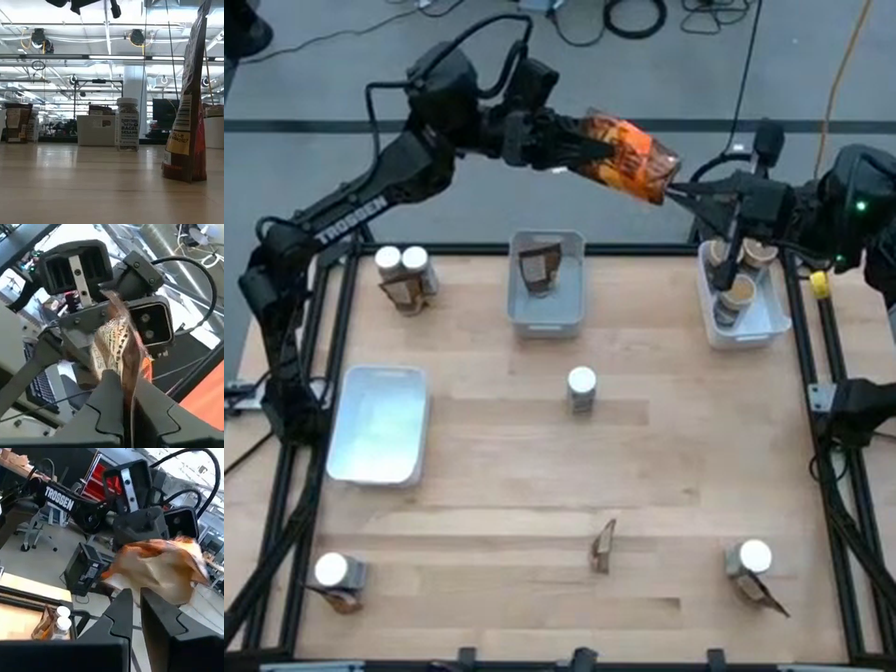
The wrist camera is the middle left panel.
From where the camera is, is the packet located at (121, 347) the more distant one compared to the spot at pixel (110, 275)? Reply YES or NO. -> NO
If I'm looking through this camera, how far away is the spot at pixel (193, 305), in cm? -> 480.1 centimeters
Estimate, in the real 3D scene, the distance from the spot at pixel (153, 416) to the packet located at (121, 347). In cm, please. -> 3.2 centimeters
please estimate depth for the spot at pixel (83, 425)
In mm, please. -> 62 millimeters
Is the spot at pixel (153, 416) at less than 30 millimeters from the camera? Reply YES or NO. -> NO
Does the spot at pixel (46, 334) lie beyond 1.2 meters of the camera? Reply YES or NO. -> NO
